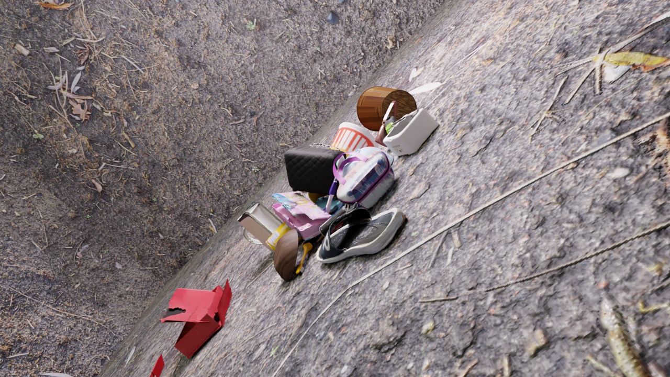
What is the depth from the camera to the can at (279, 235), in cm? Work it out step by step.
Opposite edges: (267, 248), (289, 227)
Actual size across the line of sight: about 7.9 cm
Apparent size = sqrt((289 - 267)^2 + (248 - 227)^2) = 30 px
Focal length: about 480 px
Depth = focal length * actual size / apparent size = 480 * 7.9 / 30 = 126.4 cm
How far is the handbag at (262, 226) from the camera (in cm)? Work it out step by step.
Opposite edges: (237, 219), (274, 250)
Actual size across the line of sight: about 14.1 cm
Apparent size = sqrt((274 - 237)^2 + (250 - 219)^2) = 48 px
Depth = focal length * actual size / apparent size = 480 * 14.1 / 48 = 141.0 cm
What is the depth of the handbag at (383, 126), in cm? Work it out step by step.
Opposite edges: (395, 101), (379, 144)
Actual size across the line of sight: about 11.9 cm
Apparent size = sqrt((395 - 379)^2 + (144 - 101)^2) = 46 px
Depth = focal length * actual size / apparent size = 480 * 11.9 / 46 = 124.2 cm
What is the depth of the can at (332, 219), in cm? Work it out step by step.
Opposite edges: (320, 232), (347, 207)
Actual size across the line of sight: about 8.2 cm
Apparent size = sqrt((347 - 320)^2 + (232 - 207)^2) = 37 px
Depth = focal length * actual size / apparent size = 480 * 8.2 / 37 = 106.4 cm
